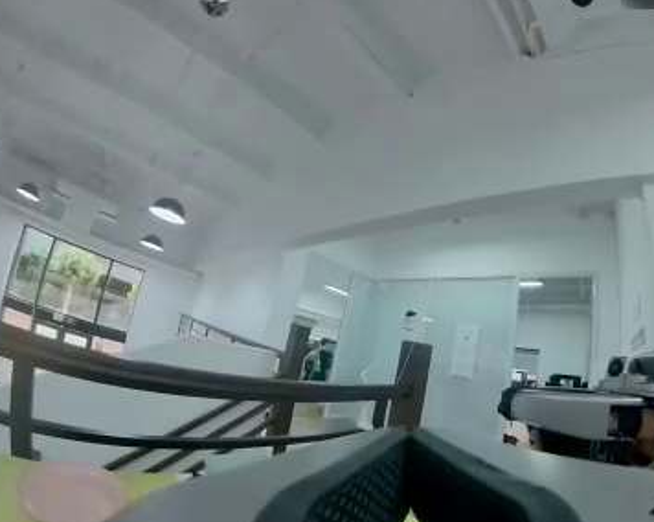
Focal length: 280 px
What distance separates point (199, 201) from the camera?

6.25 m

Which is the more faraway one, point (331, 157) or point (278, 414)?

point (331, 157)

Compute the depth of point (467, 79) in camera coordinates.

1.98 m

